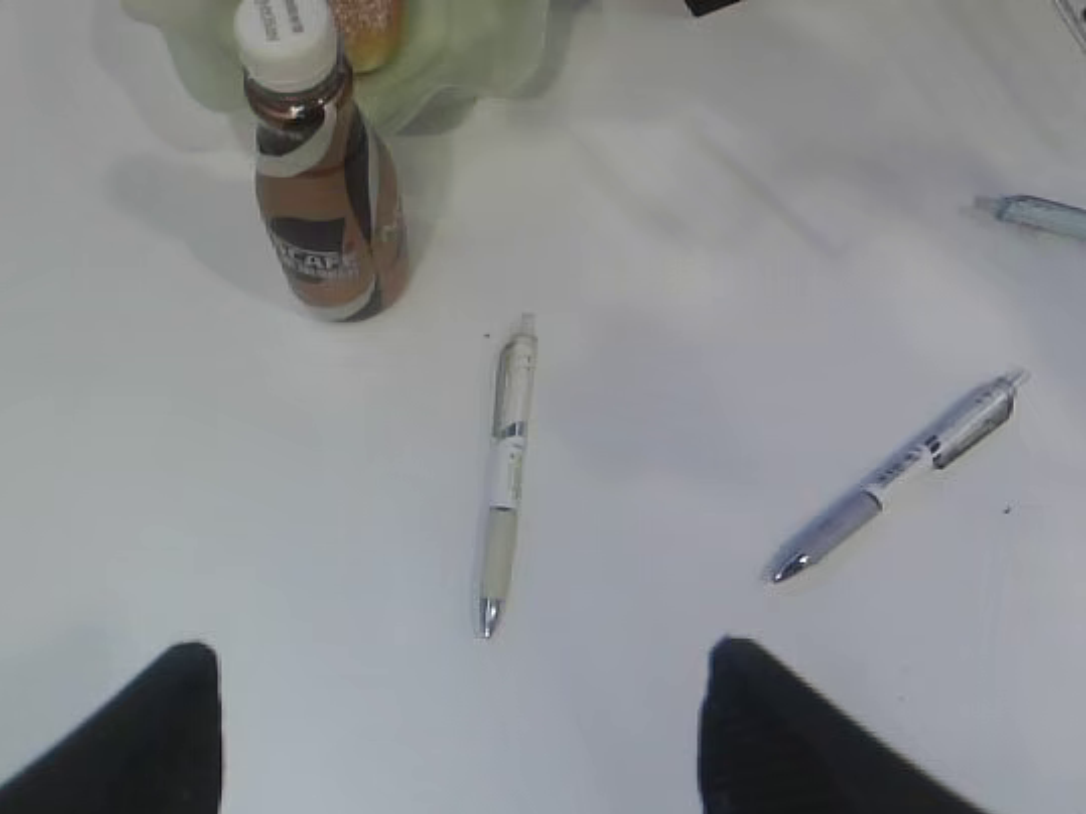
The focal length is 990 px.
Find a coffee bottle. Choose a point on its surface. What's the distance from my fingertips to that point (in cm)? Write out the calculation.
Where the fingertips would meet: pixel (461, 712), depth ≈ 12.0 cm
Coffee bottle: pixel (327, 172), depth ≈ 36.2 cm
Forward = object depth - fingertip depth = 36.2 - 12.0 = 24.2 cm
Right of the fingertips ≈ -4.4 cm
Down from the fingertips ≈ -13.4 cm
Total distance = sqrt(forward^2 + right^2 + down^2) = sqrt(24.2^2 + (-4.4)^2 + (-13.4)^2) = 28.0 cm
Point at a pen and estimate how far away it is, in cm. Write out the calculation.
Position in the image: (986, 408)
Edges: (769, 570), (1026, 378)
Span in the image = sqrt((1026 - 769)^2 + (570 - 378)^2) = 321 px
Actual span ≈ 14.5 cm
Distance from the camera = focal length * actual span / span in the image = 990 * 14.5 / 321 = 44.7 cm
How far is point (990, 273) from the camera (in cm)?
45.6
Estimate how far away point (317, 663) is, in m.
0.409
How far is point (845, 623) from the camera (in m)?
0.406
